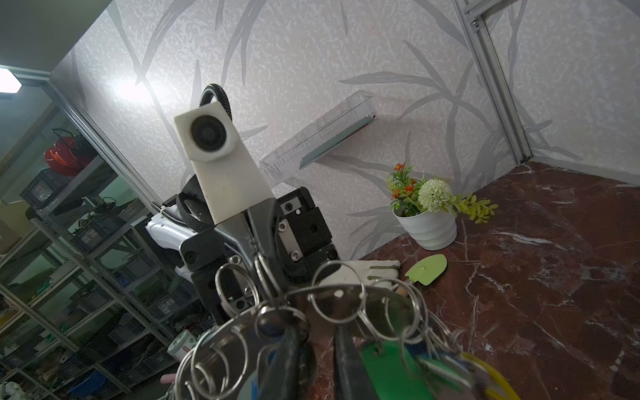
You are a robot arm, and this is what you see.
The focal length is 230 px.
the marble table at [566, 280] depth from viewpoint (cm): 37.1
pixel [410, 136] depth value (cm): 70.6
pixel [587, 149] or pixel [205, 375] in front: pixel [205, 375]
